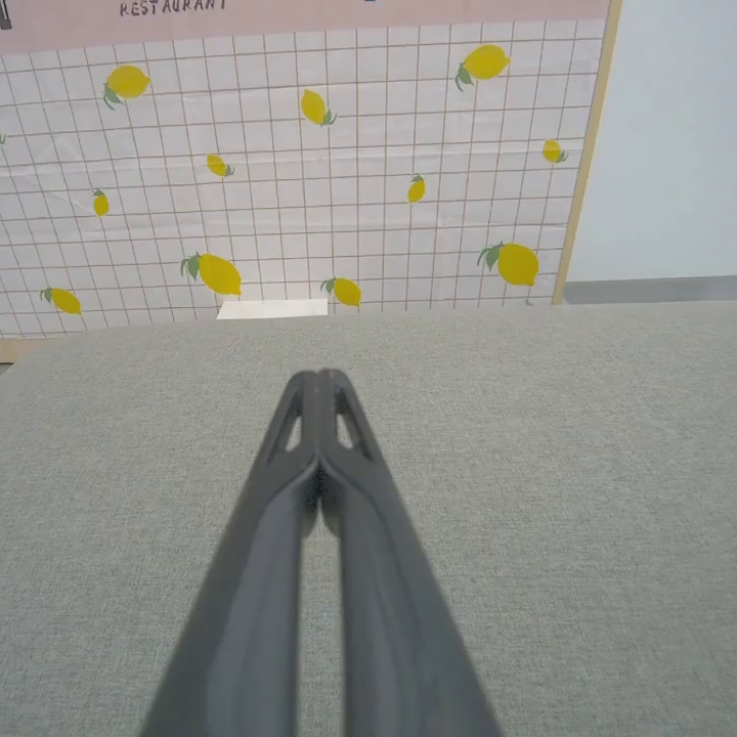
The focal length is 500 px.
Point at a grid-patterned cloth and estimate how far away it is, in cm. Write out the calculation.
Location: (311, 218)
Opposite edges: (235, 37), (251, 298)
Apparent size = sqrt((251 - 235)^2 + (298 - 37)^2) = 261 px
Physical size ≈ 45.5 cm
Depth = focal length * physical size / apparent size = 500 * 45.5 / 261 = 87.2 cm
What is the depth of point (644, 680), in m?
0.200
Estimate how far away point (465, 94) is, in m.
0.819
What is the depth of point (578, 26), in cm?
76.1
